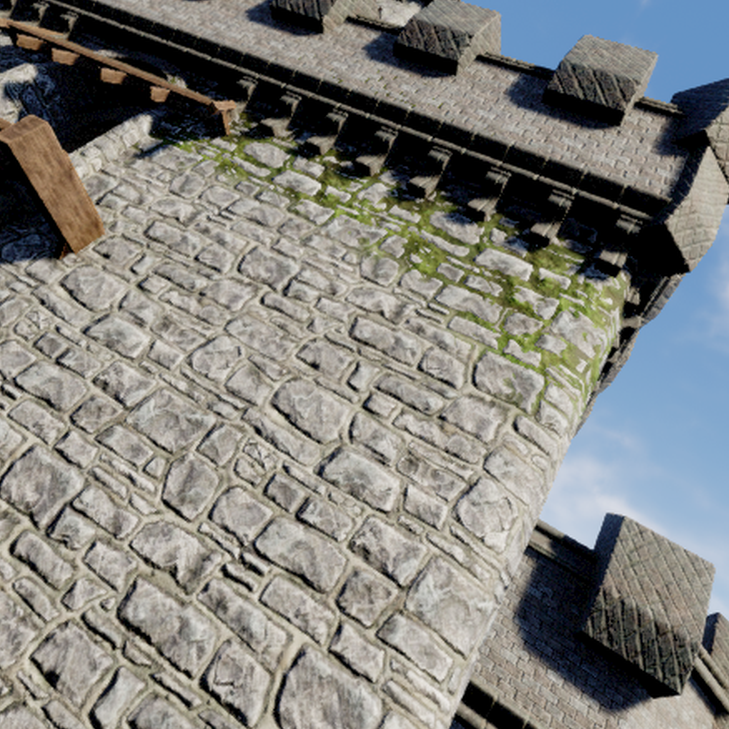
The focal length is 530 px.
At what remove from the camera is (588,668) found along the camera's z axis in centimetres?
805

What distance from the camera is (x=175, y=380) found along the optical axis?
20.7 feet

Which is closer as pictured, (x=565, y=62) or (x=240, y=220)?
(x=240, y=220)

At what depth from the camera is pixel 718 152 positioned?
7765 millimetres

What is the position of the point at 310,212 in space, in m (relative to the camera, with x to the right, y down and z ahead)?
(-0.81, -2.34, 7.85)

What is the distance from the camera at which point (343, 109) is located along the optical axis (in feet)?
28.5

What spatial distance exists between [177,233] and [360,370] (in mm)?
3542

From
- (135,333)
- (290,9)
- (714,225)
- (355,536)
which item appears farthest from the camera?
(290,9)

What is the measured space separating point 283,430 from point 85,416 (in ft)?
7.21

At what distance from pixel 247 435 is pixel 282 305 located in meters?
1.81

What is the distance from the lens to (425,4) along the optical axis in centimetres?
2200

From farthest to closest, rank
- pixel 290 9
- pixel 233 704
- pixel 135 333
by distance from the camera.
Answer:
pixel 290 9 > pixel 135 333 > pixel 233 704

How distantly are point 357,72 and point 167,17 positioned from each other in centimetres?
459

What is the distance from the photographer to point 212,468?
573 centimetres

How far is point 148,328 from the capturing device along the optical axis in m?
6.69

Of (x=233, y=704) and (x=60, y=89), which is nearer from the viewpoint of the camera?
(x=233, y=704)

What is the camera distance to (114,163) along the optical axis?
27.9ft

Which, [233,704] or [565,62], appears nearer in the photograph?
[233,704]

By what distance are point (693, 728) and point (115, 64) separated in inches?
577

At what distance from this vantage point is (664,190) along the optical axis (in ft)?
24.2

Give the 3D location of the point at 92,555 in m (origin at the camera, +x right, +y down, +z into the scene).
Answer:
(-2.53, 1.73, 5.29)

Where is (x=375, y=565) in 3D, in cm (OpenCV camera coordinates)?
(11, 182, 522)

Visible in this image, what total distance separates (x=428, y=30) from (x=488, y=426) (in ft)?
25.0
